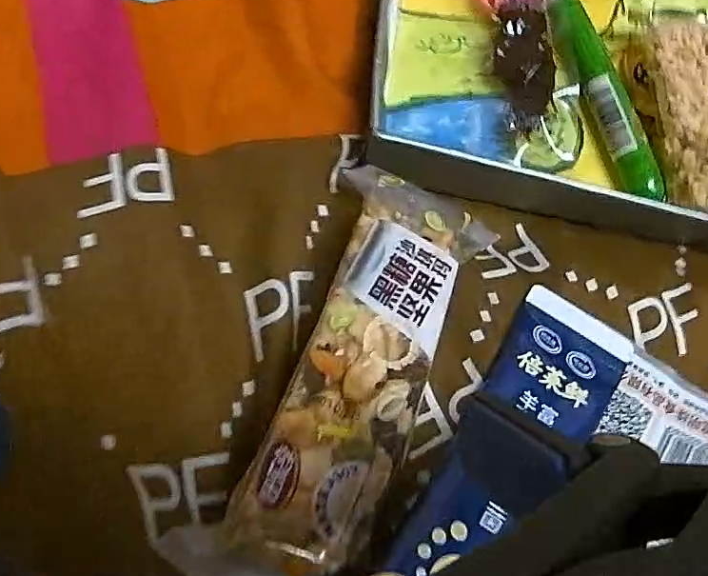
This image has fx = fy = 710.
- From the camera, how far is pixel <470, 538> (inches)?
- 7.2 in
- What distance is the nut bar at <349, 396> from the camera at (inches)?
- 7.6 in
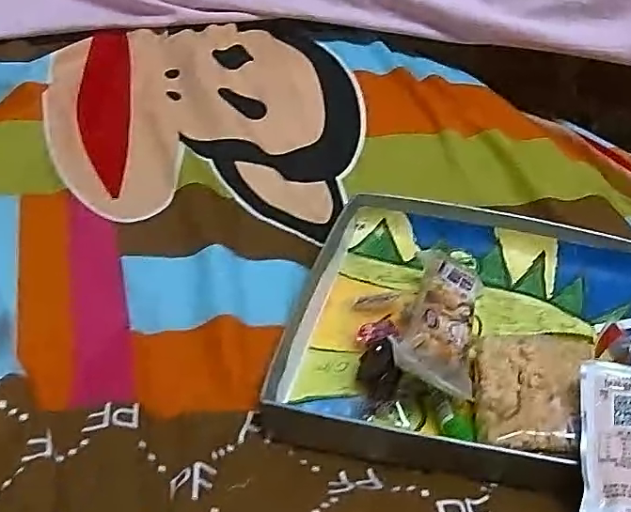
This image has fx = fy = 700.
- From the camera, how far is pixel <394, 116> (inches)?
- 25.4 in
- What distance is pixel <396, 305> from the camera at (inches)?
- 20.1 in
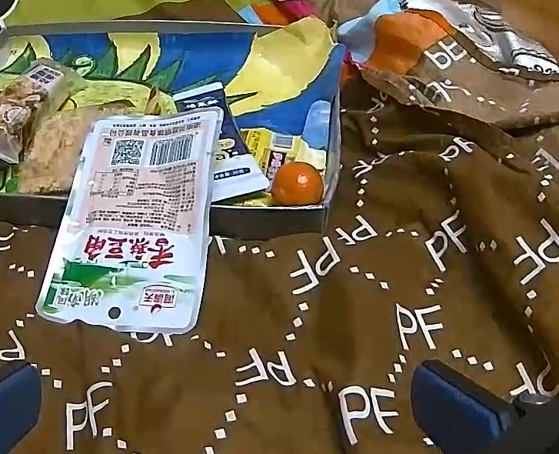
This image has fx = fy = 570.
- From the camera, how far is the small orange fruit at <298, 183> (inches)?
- 14.1 in
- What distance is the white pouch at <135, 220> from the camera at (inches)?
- 13.5 in
